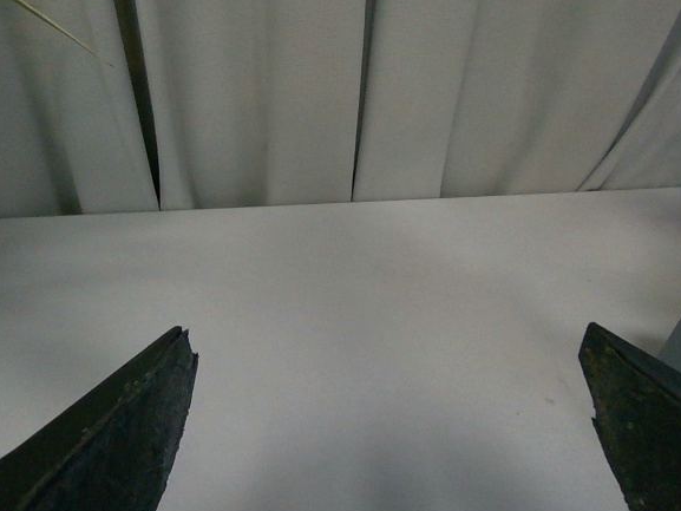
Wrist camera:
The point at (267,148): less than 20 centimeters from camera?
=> no
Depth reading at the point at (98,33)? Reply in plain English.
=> From the viewpoint of this photo, the point at (98,33) is 38.6 centimeters away.
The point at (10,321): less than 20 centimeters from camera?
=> no
